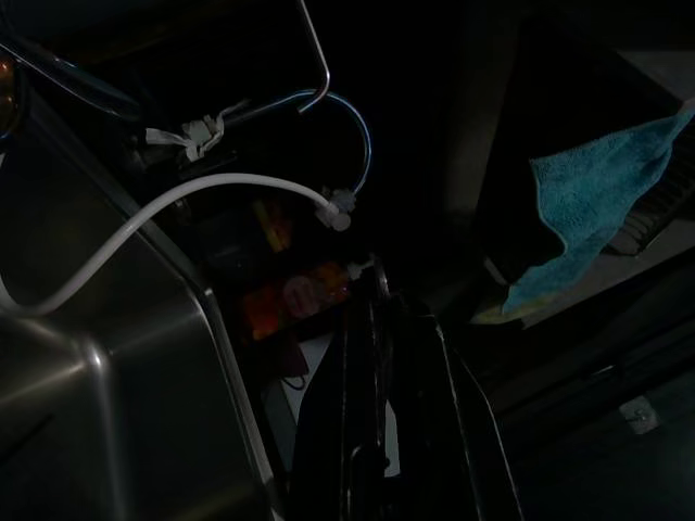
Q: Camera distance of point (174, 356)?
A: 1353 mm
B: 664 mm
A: B
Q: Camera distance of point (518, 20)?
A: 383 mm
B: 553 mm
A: B
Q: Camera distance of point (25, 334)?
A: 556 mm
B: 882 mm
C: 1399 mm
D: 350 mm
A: A
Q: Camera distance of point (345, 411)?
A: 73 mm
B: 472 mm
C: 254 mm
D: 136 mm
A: A
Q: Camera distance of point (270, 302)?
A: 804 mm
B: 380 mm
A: A
